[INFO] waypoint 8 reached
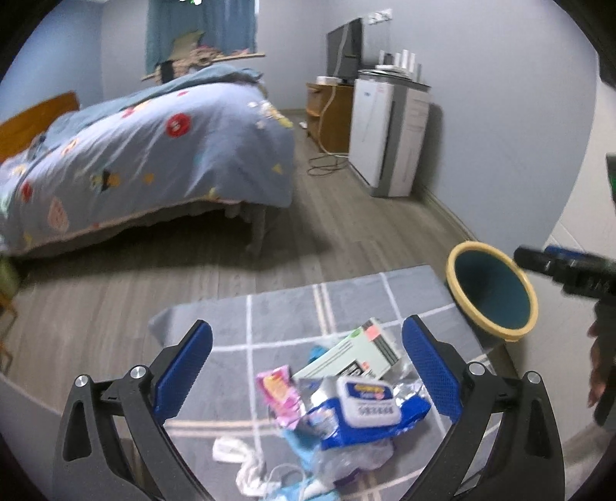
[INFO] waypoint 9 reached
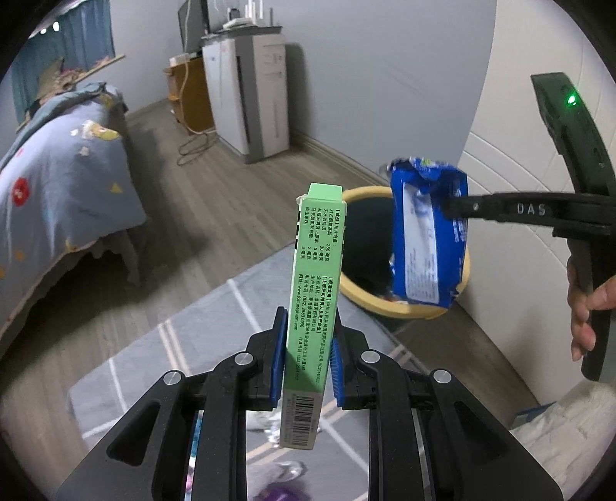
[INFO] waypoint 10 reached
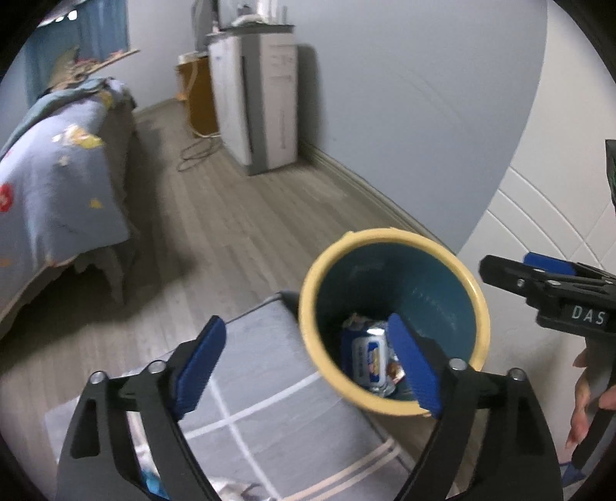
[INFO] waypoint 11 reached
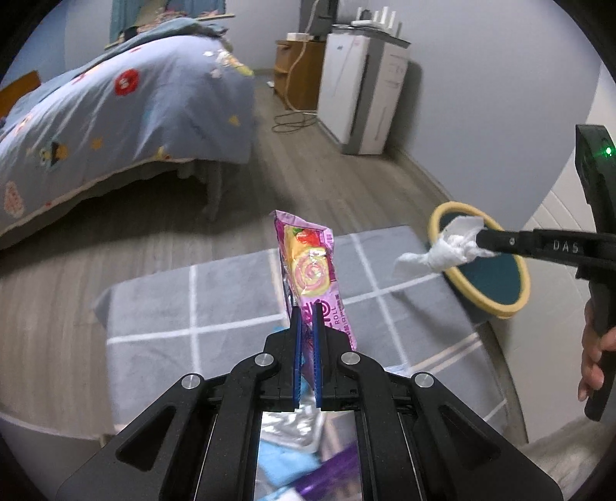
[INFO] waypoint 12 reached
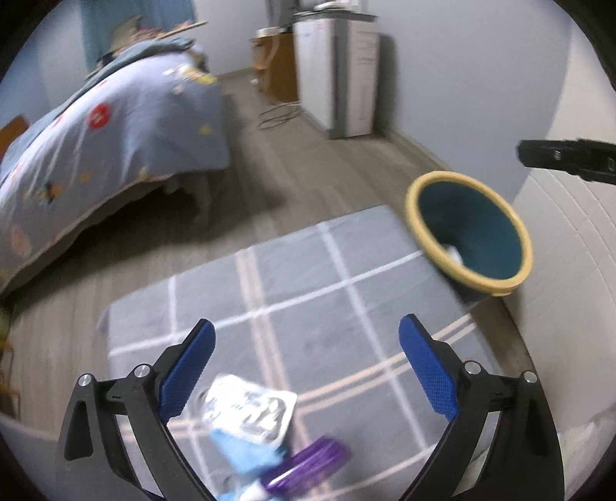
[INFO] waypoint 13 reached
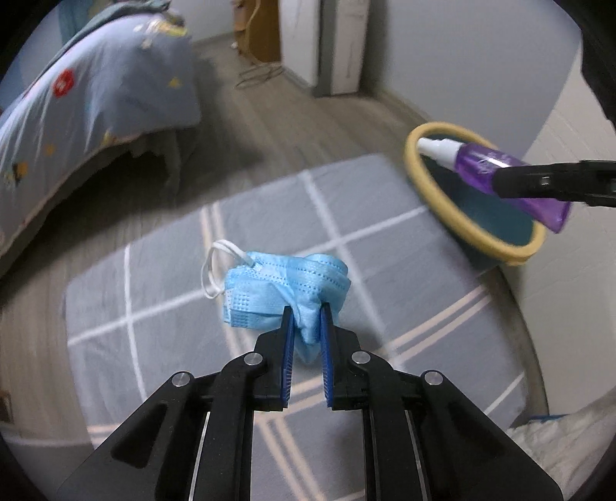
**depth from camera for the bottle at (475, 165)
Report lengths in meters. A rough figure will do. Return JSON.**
{"estimate_m": 0.12}

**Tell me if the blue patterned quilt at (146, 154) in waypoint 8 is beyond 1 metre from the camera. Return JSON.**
{"estimate": false}

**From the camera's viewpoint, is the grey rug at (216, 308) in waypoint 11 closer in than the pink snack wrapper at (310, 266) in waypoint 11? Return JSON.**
{"estimate": false}

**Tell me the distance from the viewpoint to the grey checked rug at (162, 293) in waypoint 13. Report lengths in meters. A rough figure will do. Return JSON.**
{"estimate_m": 0.22}

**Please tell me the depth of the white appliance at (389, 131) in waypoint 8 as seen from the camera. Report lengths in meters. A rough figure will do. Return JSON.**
{"estimate_m": 0.90}

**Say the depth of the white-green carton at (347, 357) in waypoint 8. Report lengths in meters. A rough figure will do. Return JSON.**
{"estimate_m": 0.27}

